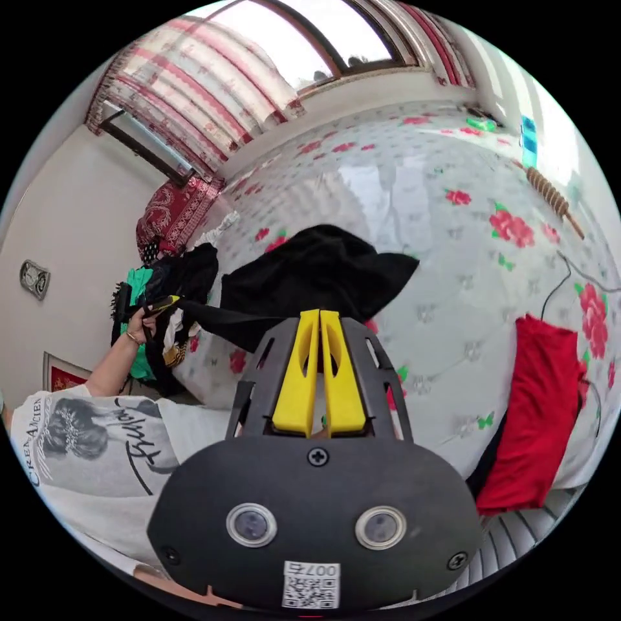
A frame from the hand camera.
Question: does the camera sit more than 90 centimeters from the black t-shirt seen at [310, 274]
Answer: no

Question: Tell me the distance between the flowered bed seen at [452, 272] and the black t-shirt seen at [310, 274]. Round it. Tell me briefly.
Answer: approx 39 centimeters

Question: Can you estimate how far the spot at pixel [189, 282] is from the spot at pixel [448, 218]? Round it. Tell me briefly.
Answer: Somewhere around 116 centimeters.

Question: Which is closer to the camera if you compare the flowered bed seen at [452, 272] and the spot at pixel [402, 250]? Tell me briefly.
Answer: The flowered bed seen at [452, 272] is nearer the lens.

